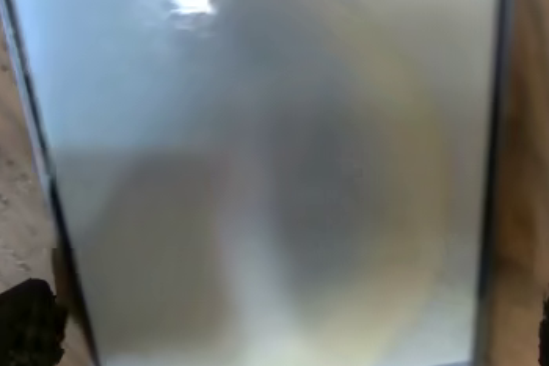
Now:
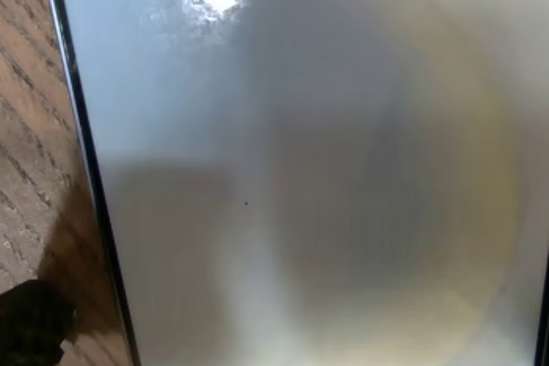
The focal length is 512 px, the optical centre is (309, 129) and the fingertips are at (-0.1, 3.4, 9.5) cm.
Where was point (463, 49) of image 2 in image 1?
[395, 53]
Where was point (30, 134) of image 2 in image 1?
out of view
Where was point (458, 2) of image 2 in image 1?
[386, 9]
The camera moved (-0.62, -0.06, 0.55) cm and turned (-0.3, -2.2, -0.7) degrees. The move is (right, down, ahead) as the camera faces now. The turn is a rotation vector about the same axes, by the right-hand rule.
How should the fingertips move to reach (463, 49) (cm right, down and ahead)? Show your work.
In image 1: (395, 53)
Lens distortion: small
Corrected for the turn = (395, 53) rotated by (0.3, 2.2, 0.7) degrees = (416, 51)
Shift in x = 416 - 463 = -47 px
Pixels from centre = 416 - 309 = 107 px
Depth = (focal length * move right - pixels from centre * move ahead) / shift = (512 * (-0.62) - 107 * 0.55) / (-47) = (-317.44 - 58.85) / (-47) = -376.29 / (-47) = 8.0 cm
Right of the camera = (x - centre x) * depth / focal length = (463 - 309) * 8.0 / 512 = 2.4 cm
Down from the camera = (y - centre y) * depth / focal length = (49 - 129) * 8.0 / 512 = -1.2 cm
Offset = (right, down, depth) - fingertips = (2.4, -1.2, 8.0) - (-0.1, 3.4, 9.5) = (2.5, -4.6, -1.5) cm
Would the fingertips close on that exact spot? no
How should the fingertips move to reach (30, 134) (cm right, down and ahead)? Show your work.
In image 1: out of view, so can't triangulate
Depth ~ 8.6 cm
Right of the camera = (x - centre x) * depth / focal length = (30 - 309) * 8.6 / 512 = -4.7 cm
Down from the camera = (y - centre y) * depth / focal length = (134 - 129) * 8.6 / 512 = 0.1 cm
Offset = (right, down, depth) - fingertips = (-4.7, 0.1, 8.6) - (-0.1, 3.4, 9.5) = (-4.6, -3.3, -0.9) cm
Would the fingertips close on that exact spot? no
